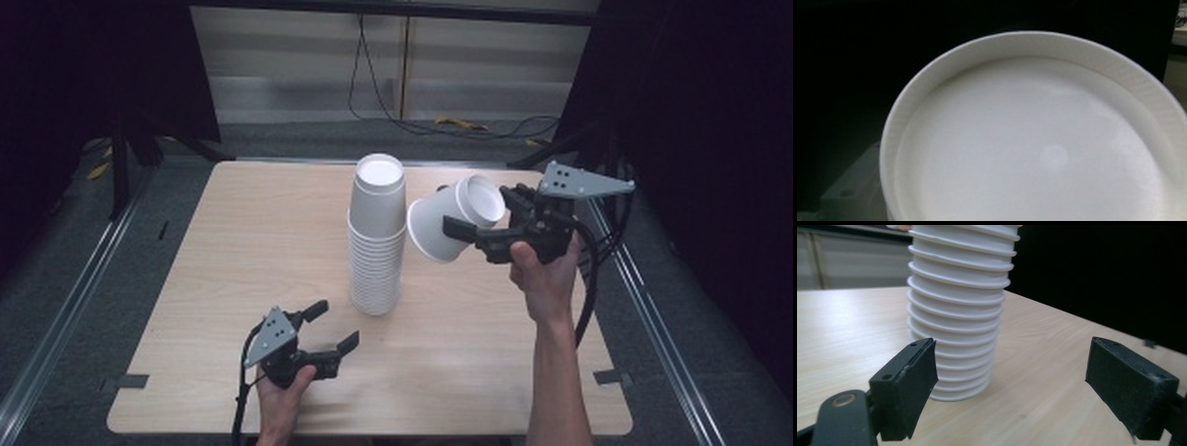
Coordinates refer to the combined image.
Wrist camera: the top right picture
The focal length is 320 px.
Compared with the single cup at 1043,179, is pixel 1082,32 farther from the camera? Yes.
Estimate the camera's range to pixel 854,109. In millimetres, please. 1284mm.
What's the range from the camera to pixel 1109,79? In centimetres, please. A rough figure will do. 10cm.
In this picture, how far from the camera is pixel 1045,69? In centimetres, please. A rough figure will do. 10cm.
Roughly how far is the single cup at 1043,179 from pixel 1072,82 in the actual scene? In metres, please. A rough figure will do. 0.03m.
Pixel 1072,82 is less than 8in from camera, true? Yes.
